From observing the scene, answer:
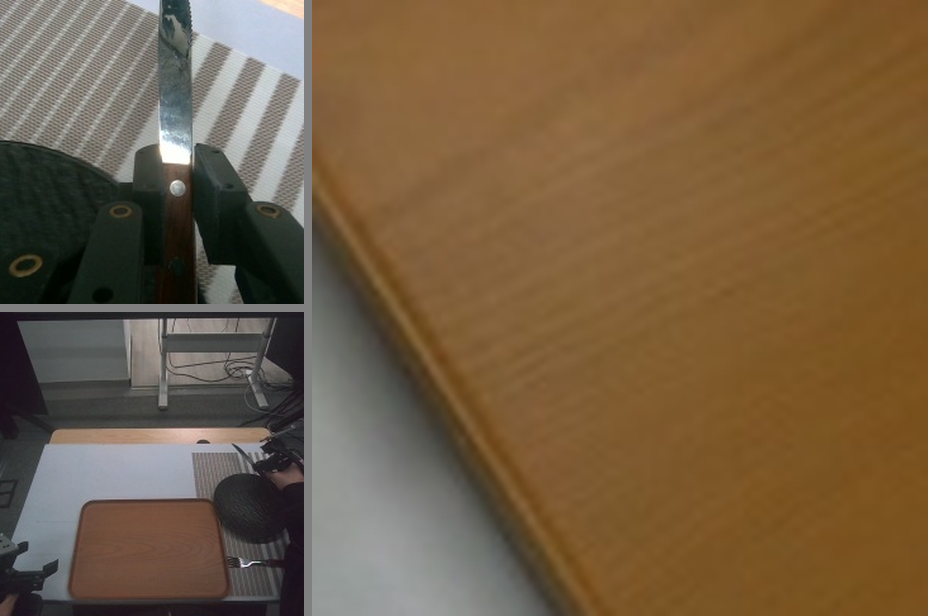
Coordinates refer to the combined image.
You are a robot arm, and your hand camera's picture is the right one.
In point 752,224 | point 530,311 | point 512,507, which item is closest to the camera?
point 512,507

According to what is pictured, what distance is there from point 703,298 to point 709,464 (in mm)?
27

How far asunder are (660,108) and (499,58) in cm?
2.8

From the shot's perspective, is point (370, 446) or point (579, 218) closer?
point (370, 446)

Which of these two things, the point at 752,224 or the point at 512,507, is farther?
the point at 752,224

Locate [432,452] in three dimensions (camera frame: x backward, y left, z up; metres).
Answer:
(-0.192, 0.027, -0.021)

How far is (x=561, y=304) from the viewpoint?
0.685ft

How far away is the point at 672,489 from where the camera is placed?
20.3cm

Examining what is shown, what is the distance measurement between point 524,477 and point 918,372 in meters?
0.07

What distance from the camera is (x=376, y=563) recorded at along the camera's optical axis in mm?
181

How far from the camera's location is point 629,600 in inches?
7.60

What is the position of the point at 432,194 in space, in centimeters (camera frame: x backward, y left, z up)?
(-20.8, 2.9, 1.8)

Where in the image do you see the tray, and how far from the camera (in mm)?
(819, 15), 256 mm

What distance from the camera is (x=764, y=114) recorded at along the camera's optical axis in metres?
0.24

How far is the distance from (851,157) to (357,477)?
0.11m

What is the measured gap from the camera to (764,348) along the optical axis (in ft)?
0.72

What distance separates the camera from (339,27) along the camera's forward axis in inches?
8.46

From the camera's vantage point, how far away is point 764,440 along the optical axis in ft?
0.70
